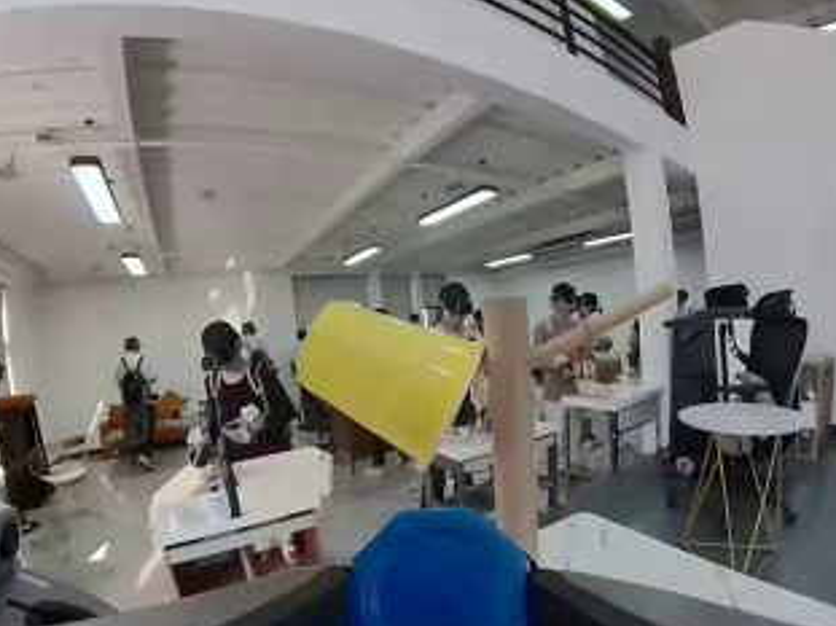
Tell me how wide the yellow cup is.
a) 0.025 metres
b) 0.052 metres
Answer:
b
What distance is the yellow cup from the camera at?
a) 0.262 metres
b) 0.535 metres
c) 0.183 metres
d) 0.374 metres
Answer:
c
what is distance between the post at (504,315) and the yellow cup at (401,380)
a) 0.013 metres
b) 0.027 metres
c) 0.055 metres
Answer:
c
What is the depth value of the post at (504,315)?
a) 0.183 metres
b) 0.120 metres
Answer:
a
